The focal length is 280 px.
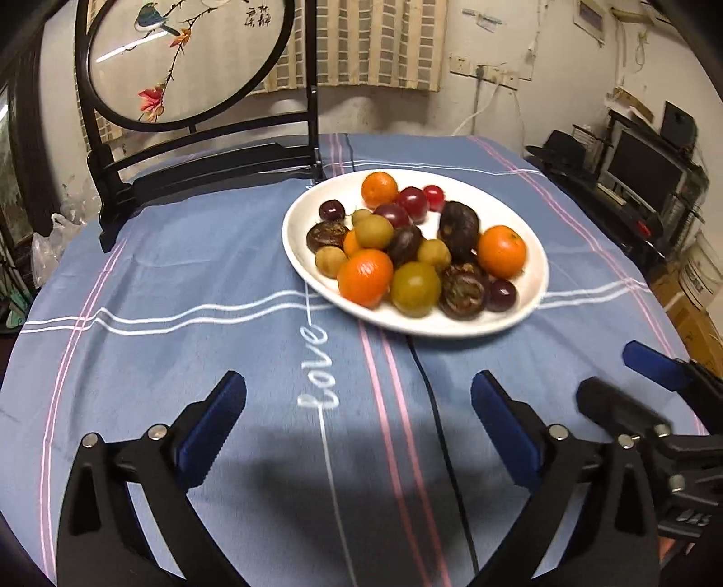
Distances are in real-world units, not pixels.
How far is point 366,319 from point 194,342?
0.445 feet

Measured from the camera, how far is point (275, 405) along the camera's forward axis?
0.162 meters

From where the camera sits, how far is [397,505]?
12.3 cm

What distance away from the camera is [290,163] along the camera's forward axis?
13.96 inches

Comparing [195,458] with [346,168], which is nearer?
[195,458]

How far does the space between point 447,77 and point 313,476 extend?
121.3 cm

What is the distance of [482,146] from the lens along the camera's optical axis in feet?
1.758

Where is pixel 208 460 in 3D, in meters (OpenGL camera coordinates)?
(-0.049, -0.054, -0.070)

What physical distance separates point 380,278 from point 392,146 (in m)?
0.423

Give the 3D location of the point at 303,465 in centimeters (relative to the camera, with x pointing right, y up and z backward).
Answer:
(-3.1, -9.8, -13.7)

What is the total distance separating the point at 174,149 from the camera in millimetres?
285

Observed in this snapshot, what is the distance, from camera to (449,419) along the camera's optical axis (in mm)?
158

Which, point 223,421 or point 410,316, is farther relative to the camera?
point 410,316

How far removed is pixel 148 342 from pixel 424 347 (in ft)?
0.741

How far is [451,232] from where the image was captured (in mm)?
204

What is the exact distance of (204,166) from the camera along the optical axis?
0.324 metres

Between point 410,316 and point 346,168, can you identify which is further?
point 346,168
